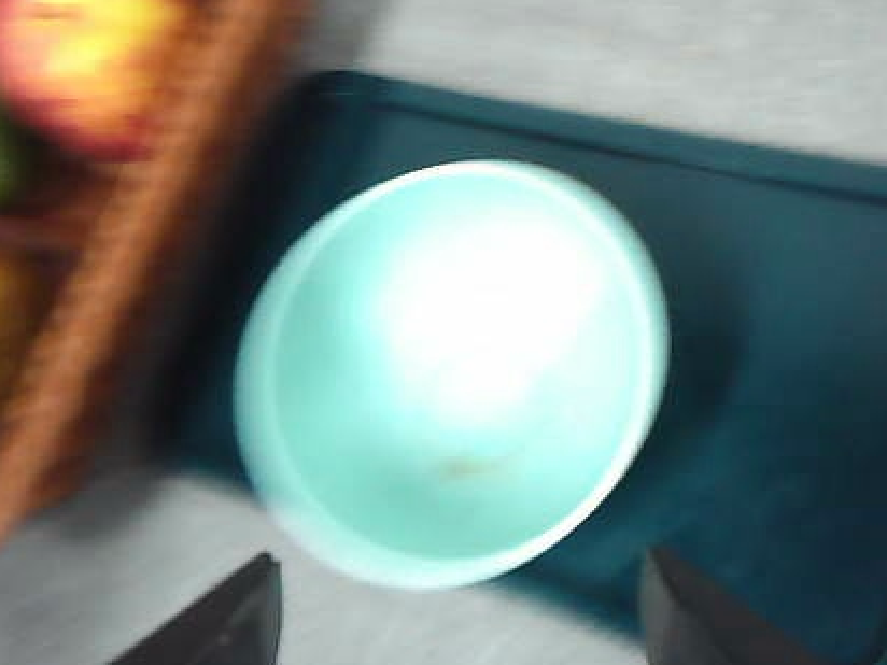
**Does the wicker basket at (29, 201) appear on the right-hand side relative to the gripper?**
No.

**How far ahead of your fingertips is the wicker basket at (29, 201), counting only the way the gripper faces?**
Estimated 28.4 cm.

